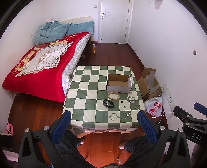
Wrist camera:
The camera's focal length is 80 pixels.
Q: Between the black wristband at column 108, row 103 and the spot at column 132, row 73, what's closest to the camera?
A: black wristband at column 108, row 103
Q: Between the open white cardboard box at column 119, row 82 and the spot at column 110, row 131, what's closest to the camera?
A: spot at column 110, row 131
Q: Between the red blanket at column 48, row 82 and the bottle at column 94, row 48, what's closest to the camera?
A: red blanket
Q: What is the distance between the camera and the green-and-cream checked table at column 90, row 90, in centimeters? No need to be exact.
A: 59
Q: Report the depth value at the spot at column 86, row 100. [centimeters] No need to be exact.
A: 54
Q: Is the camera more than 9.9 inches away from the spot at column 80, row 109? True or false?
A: True.
